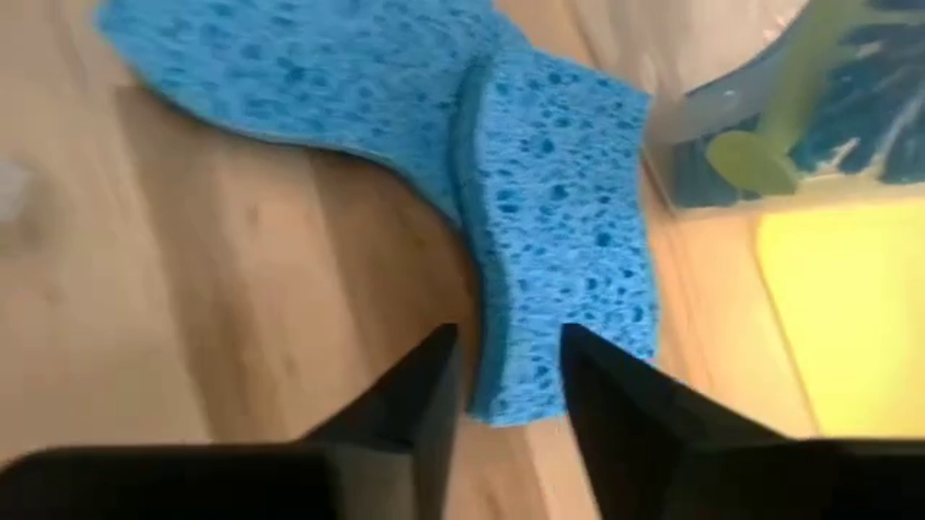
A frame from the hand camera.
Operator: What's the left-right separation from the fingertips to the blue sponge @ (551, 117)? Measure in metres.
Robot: Right by 0.013m
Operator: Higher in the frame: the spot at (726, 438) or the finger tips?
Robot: The finger tips
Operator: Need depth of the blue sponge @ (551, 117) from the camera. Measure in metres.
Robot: Around 0.139m
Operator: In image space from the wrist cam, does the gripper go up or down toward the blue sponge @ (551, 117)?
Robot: Up
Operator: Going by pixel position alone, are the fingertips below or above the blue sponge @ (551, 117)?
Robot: Below
